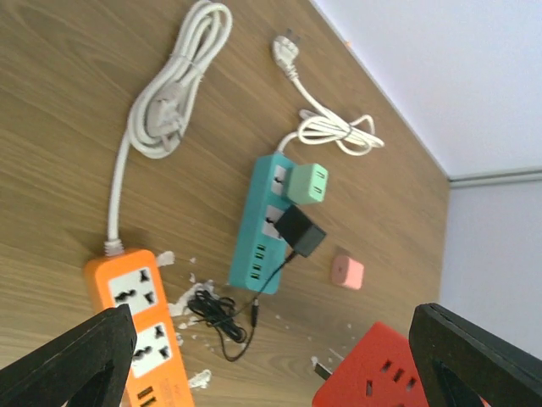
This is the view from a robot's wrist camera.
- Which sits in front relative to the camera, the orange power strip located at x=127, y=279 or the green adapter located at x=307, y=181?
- The closer one is the orange power strip.
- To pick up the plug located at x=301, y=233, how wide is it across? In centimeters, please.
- The plug located at x=301, y=233: about 3.3 cm.
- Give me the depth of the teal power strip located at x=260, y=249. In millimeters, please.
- It's about 362 mm away.
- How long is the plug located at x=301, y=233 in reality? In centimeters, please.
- It measures roughly 5.2 cm.
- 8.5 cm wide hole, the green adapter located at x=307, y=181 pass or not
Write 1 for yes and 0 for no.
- 1
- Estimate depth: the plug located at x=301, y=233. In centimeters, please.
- It's roughly 33.8 cm from the lens.
